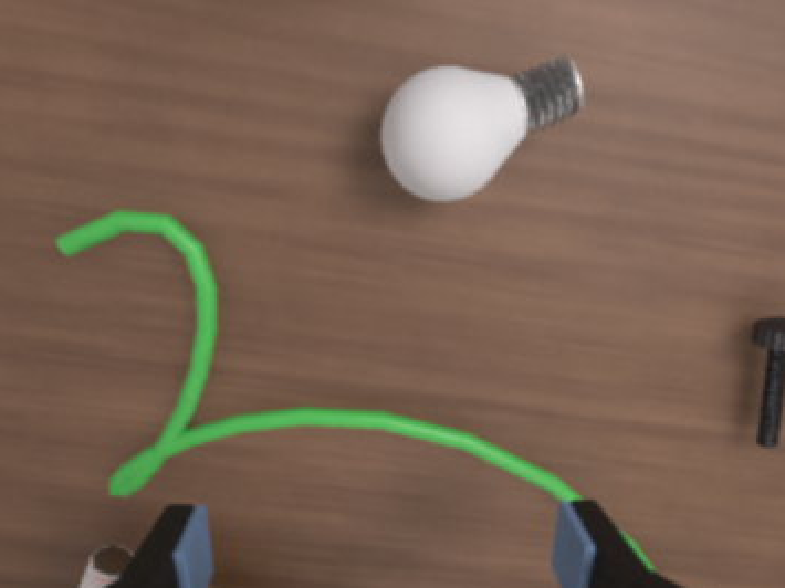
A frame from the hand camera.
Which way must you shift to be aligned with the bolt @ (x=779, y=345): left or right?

Right.

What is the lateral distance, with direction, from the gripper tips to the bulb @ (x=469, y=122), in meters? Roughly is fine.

0.02 m to the right.

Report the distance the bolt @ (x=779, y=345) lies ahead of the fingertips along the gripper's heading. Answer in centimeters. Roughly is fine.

3 cm.

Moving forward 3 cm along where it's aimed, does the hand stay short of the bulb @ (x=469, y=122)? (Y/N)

N.

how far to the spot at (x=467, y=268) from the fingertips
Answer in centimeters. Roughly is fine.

8 cm.

